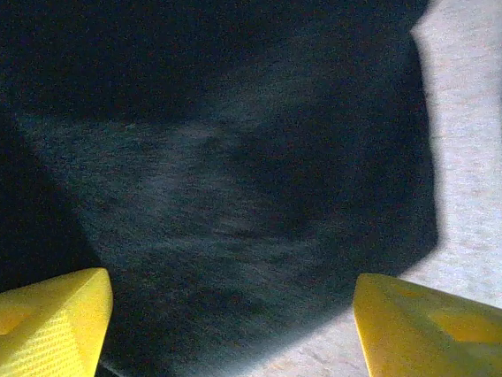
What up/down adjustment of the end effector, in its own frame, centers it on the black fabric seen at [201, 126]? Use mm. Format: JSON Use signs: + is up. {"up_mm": 37}
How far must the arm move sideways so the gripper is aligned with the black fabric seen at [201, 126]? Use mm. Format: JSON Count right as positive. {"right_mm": -9}
